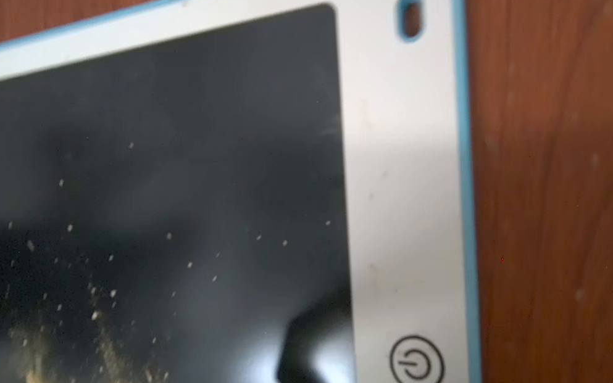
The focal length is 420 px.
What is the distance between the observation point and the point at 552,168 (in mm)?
84

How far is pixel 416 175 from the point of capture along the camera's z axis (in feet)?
0.311

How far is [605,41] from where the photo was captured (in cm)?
7.9

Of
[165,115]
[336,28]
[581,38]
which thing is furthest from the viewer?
[165,115]

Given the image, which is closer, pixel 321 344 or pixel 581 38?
pixel 581 38

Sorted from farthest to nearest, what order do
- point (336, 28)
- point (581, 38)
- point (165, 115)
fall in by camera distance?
point (165, 115), point (336, 28), point (581, 38)

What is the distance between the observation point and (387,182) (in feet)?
0.321

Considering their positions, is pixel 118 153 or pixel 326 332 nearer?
pixel 326 332

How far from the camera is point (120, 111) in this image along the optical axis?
0.439 ft

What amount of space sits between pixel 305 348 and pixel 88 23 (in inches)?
4.51

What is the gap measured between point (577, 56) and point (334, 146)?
5.6cm

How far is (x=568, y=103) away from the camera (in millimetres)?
82

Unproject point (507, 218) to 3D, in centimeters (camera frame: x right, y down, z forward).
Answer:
(4.5, 0.5, 8.8)

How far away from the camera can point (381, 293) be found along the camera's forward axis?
0.100m

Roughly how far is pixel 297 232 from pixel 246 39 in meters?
0.050

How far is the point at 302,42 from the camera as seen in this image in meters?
0.106

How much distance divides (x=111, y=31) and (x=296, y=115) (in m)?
0.068

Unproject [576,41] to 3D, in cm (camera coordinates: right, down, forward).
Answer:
(5.6, -2.9, 8.1)

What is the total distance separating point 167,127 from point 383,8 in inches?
2.71

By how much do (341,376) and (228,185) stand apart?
0.183 feet

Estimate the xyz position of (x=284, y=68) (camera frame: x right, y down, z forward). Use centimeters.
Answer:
(-0.5, -2.9, 10.9)

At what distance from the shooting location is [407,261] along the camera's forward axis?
0.097 metres

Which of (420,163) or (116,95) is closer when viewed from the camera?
(420,163)
